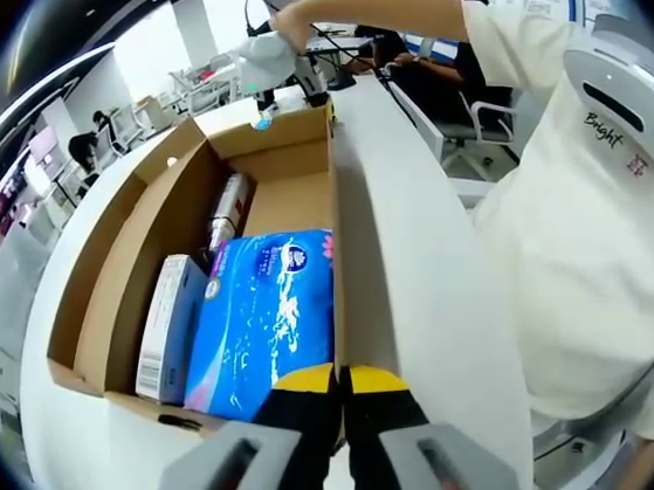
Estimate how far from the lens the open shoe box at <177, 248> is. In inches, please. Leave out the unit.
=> 7.8
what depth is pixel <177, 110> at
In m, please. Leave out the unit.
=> 3.251
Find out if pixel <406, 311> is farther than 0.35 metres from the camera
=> no
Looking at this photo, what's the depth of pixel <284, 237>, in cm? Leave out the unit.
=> 17.5
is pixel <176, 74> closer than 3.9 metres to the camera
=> yes
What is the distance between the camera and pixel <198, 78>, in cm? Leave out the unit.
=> 279.9
